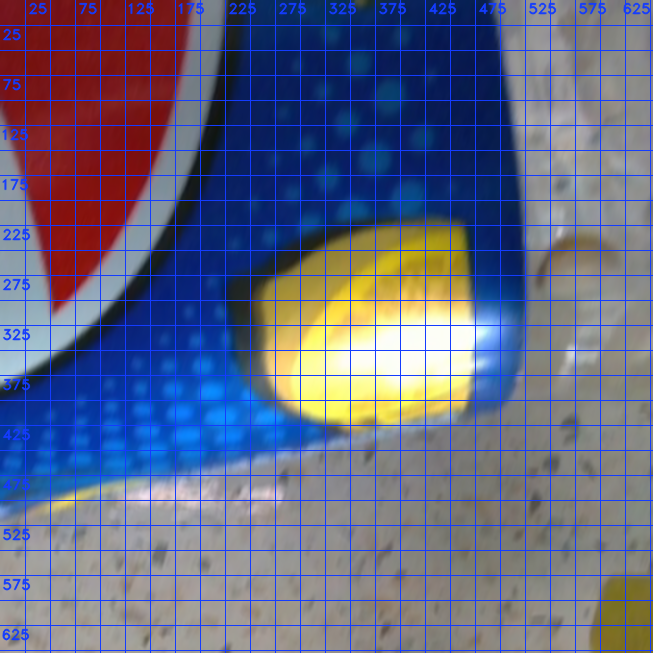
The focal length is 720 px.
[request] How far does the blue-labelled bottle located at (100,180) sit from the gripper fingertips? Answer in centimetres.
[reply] The blue-labelled bottle located at (100,180) is 6.9 cm away.
